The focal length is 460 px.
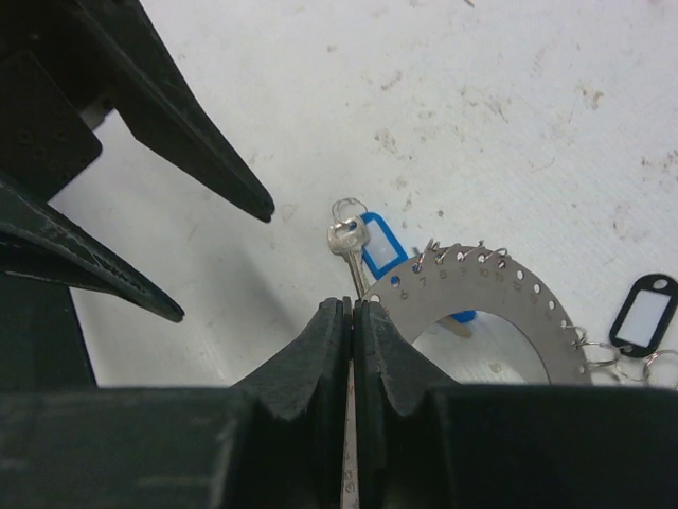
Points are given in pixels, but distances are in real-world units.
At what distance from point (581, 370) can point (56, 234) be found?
0.691 ft

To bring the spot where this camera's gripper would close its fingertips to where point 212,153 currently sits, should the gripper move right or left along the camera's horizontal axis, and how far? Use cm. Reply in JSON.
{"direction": "left", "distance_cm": 4.6}

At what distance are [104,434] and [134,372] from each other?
0.856 ft

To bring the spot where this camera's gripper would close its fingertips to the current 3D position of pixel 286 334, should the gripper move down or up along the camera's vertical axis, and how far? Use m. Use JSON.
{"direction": "down", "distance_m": 0.027}

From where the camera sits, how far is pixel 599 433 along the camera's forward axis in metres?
0.032

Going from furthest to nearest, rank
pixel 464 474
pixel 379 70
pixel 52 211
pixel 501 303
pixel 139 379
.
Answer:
1. pixel 379 70
2. pixel 139 379
3. pixel 501 303
4. pixel 52 211
5. pixel 464 474

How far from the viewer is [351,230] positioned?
0.277 m

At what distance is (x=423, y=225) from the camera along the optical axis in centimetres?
27.0

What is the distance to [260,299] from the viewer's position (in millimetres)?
271

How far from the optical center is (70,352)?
28.0cm

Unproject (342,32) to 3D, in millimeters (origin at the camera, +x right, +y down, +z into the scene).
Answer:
(3, -172, 355)

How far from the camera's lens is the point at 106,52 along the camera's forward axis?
0.140 m

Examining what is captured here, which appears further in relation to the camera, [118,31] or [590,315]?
[590,315]

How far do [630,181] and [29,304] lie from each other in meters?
0.376

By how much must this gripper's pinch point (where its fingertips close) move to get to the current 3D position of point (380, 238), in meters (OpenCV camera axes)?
(0.021, -0.028, 0.121)

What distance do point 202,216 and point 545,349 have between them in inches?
8.65

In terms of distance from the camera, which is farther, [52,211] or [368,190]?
[368,190]

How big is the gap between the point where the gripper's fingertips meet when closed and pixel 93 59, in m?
0.118

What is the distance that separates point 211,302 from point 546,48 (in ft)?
0.917

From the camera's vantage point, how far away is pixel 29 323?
0.294 meters

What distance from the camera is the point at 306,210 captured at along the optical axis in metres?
0.291

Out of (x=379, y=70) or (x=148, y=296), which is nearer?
(x=148, y=296)

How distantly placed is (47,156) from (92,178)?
0.612 feet

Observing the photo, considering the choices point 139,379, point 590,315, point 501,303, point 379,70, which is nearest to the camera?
point 501,303

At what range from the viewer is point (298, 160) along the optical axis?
1.015 ft

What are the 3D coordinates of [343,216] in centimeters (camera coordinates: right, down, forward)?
(0.3, -2.3, 28.4)

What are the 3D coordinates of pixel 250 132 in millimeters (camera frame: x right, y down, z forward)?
(-62, -87, 329)
